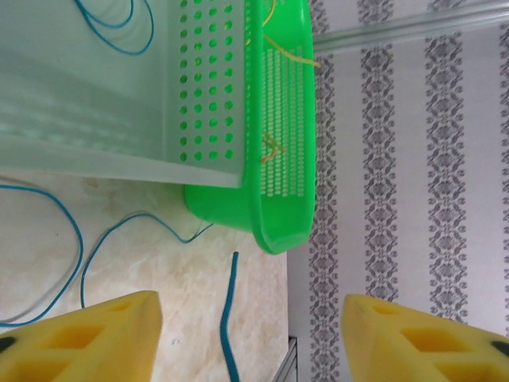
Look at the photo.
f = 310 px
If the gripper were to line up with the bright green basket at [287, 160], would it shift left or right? My answer: right.
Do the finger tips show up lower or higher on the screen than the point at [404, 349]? In the image, the finger tips appear higher than the point at [404, 349].
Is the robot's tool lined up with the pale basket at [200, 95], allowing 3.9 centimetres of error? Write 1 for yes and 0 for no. 0
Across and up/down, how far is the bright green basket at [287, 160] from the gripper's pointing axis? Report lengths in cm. It's 5.7 centimetres to the right and 10.1 centimetres down.
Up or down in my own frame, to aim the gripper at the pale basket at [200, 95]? In the gripper's own frame, pointing straight at the pale basket at [200, 95] requires the gripper to move up.
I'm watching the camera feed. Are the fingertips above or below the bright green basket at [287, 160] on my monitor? In the image, the fingertips are below the bright green basket at [287, 160].
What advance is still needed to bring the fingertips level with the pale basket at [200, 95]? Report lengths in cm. Approximately 22.5 centimetres.
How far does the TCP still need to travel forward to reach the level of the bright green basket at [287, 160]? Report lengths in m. About 0.406 metres.
